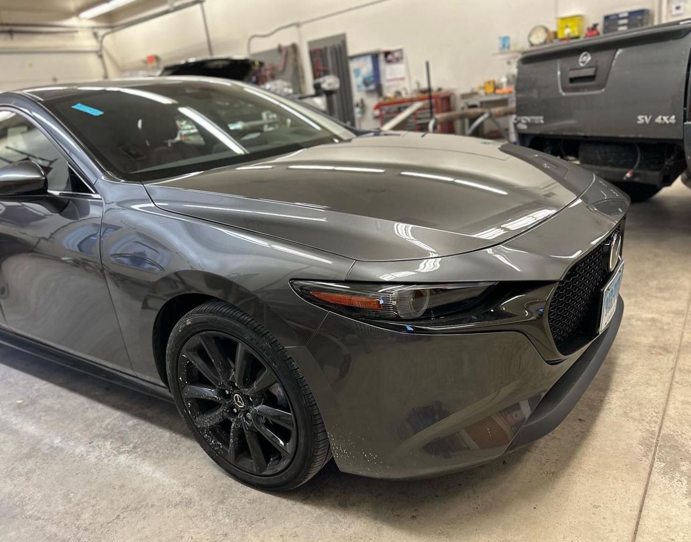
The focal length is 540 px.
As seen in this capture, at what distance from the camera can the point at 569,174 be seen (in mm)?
1729

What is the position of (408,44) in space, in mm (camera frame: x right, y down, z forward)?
(1010, -3609, 8594)

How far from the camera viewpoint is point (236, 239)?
4.41 feet

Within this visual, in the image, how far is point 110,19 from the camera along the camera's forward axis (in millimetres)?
13789

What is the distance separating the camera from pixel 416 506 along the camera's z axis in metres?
1.42

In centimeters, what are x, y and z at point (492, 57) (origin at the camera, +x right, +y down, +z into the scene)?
(212, -308, 779)

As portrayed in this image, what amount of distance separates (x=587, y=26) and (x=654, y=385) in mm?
6210

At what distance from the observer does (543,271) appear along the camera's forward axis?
3.87ft

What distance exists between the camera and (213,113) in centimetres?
229

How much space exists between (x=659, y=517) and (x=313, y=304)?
3.20 ft

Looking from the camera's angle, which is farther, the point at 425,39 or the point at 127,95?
the point at 425,39

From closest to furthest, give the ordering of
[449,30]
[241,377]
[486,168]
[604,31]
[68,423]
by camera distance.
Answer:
1. [241,377]
2. [486,168]
3. [68,423]
4. [604,31]
5. [449,30]

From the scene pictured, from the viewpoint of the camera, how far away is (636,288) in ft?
8.46

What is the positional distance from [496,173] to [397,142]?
1.96 feet

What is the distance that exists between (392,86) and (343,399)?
859 centimetres

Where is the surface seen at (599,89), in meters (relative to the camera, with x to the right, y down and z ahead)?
(1.35, -0.96, 2.87)

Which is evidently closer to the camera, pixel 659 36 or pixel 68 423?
pixel 68 423

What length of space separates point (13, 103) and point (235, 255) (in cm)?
127

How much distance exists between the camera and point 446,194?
1.45 metres

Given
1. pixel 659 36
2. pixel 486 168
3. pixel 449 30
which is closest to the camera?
pixel 486 168

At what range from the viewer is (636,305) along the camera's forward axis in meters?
2.41

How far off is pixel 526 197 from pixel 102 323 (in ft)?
4.39

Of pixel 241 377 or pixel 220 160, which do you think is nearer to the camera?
pixel 241 377
